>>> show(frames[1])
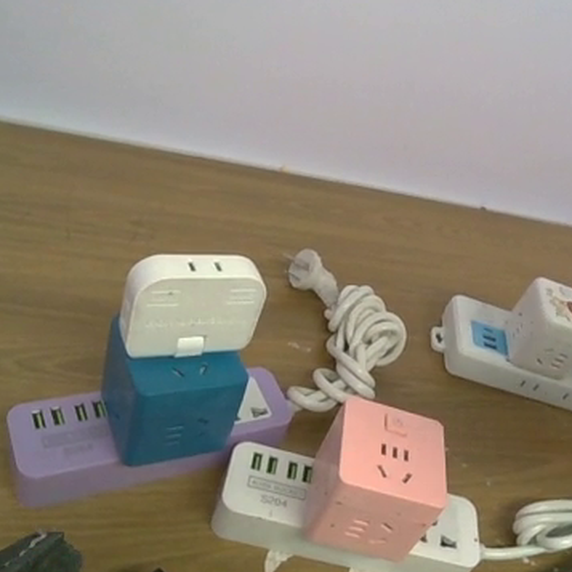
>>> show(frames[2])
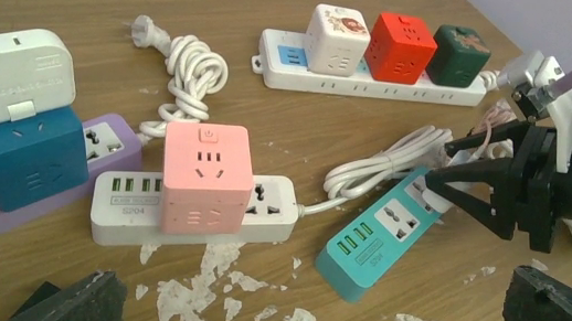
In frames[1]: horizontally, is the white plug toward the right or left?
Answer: Right
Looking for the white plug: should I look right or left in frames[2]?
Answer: Left
